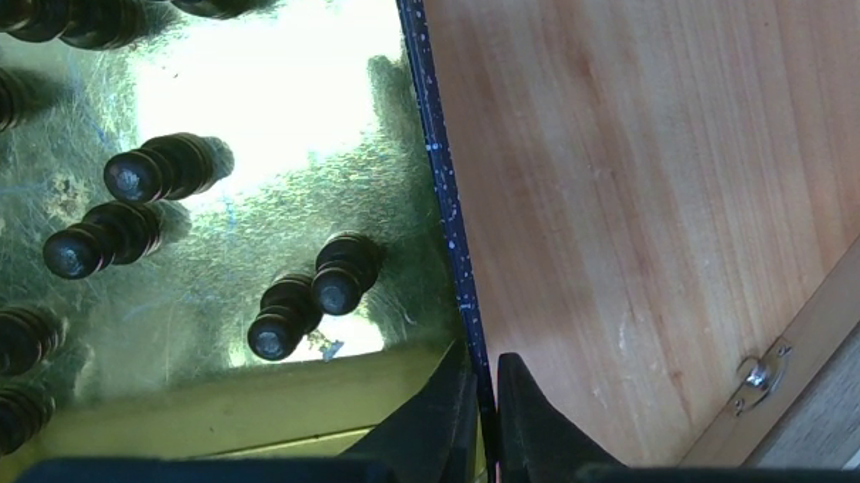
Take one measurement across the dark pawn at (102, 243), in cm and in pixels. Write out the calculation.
Physical span ≈ 1.5 cm
Endpoints: (92, 208), (109, 264)
Span in pixels = sqrt((109 - 92)^2 + (264 - 208)^2) = 59 px
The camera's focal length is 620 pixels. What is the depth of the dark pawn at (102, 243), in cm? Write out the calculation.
Distance from the camera = focal length * physical span / span in pixels = 620 * 1.5 / 59 = 15.8 cm
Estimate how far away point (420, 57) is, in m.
0.115
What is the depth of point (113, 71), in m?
0.149
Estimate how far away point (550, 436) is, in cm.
9.0
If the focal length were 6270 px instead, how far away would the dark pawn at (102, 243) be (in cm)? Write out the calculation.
Distance from the camera = focal length * physical span / span in pixels = 6270 * 1.5 / 59 = 159.4 cm
